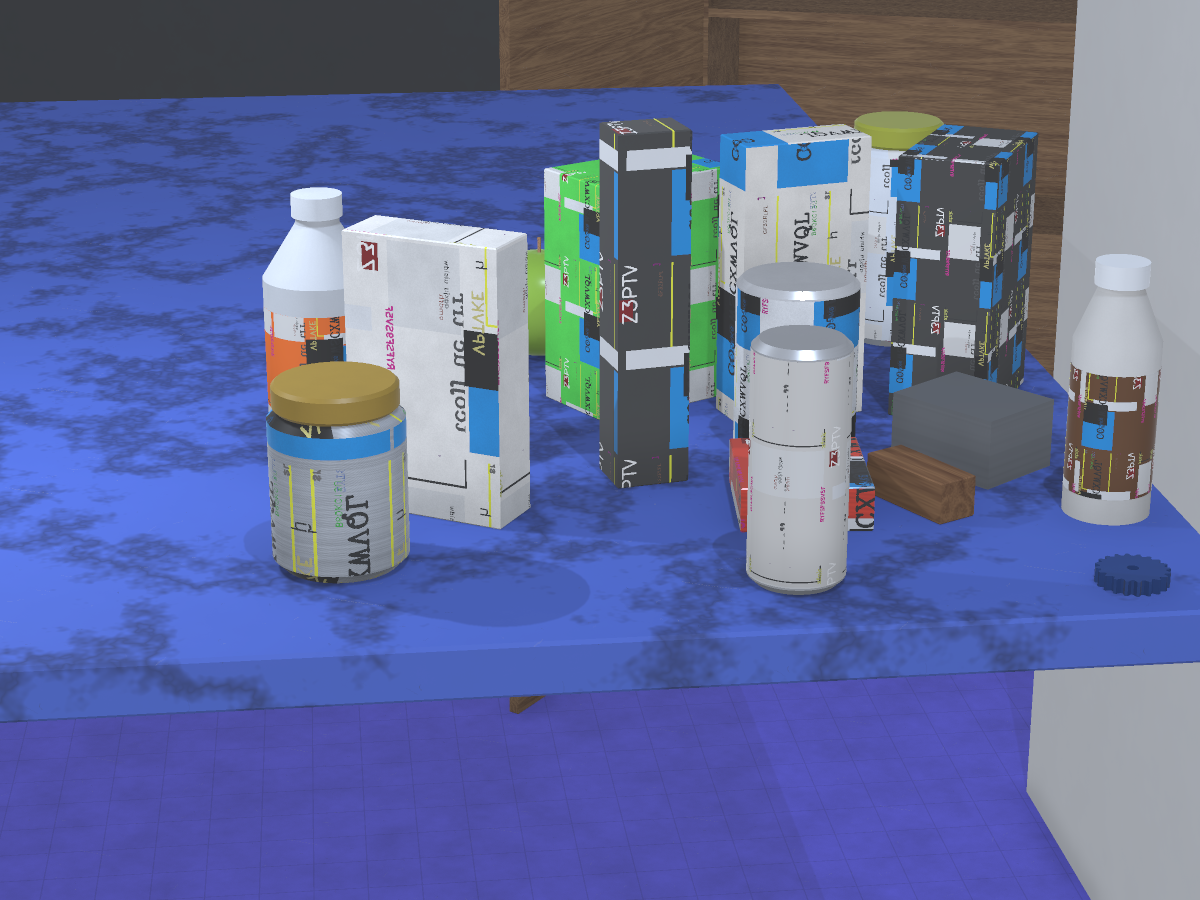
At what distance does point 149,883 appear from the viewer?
2.692 metres

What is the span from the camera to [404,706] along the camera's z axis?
3.112 m

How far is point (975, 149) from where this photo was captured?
150.9 centimetres

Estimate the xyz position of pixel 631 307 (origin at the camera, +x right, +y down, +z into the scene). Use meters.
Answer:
(0.018, -0.081, 1.391)

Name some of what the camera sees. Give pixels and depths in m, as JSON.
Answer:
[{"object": "gear", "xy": [1132, 575], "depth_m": 1.281}]

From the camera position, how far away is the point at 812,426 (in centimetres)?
124.3

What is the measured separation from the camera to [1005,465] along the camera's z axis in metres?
1.431

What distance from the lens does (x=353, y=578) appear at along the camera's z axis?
129.0 cm

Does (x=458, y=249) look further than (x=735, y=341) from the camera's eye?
No

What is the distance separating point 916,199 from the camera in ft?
4.916

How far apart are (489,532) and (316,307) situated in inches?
6.78

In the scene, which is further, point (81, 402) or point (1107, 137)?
point (1107, 137)

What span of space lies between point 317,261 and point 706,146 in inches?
36.27

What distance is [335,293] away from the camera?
4.636 ft

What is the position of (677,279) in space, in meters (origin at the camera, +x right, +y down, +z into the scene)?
(0.044, -0.097, 1.394)

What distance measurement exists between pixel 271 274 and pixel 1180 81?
45.31 inches

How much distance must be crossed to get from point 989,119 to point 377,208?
1.484 metres
